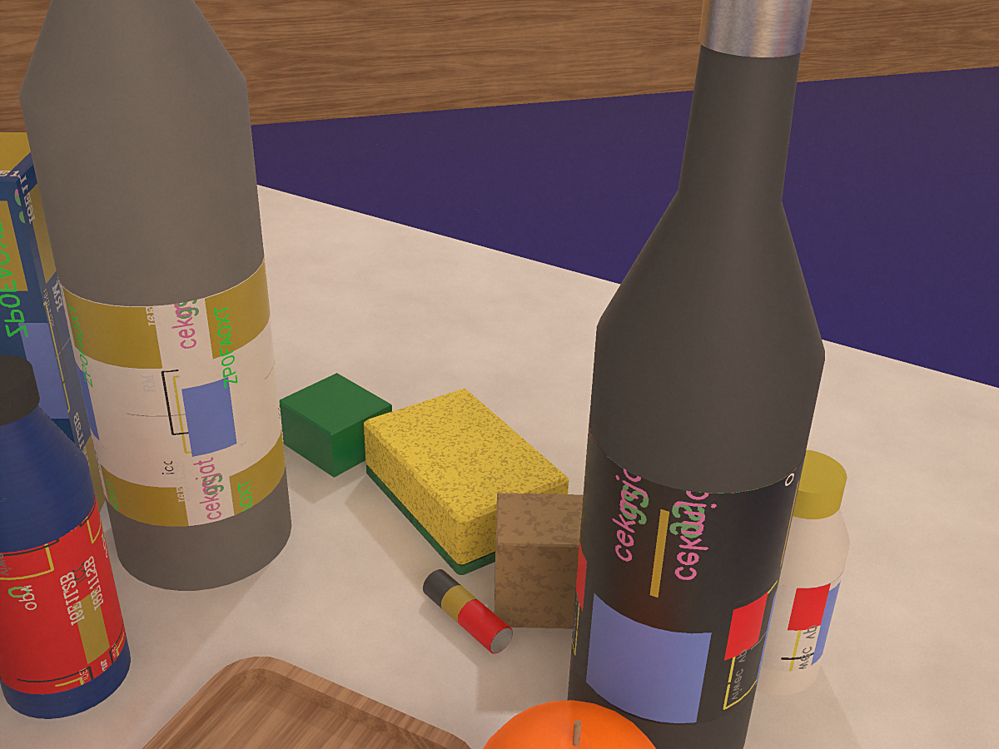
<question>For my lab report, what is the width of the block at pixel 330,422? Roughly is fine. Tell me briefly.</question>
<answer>I'd put it at 5 centimetres.</answer>
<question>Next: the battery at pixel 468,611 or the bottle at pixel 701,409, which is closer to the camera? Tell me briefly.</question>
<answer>Pretty sure it's the bottle.</answer>
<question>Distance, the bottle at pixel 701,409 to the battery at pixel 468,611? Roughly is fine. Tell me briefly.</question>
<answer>About 20 centimetres apart.</answer>
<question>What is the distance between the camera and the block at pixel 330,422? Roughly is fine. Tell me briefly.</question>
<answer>Roughly 59 centimetres from the viewpoint.</answer>
